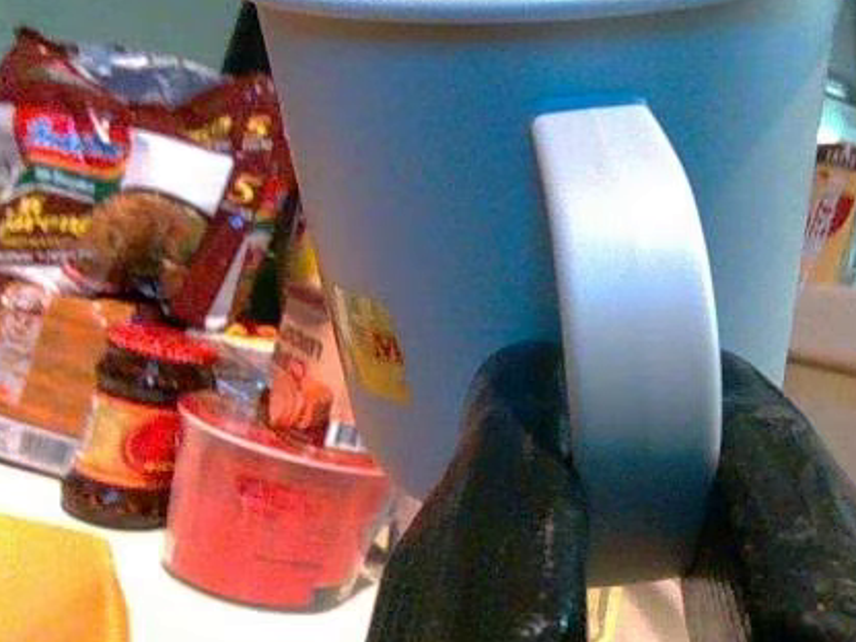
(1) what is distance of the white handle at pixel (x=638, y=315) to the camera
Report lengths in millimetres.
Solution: Approx. 70 millimetres
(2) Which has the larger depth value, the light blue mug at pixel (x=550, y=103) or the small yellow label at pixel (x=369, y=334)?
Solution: The small yellow label
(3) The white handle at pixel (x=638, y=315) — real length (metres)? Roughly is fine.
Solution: Approx. 0.05 metres
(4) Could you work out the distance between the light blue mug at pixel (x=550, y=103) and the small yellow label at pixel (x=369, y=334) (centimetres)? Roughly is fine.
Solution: Approx. 5 centimetres
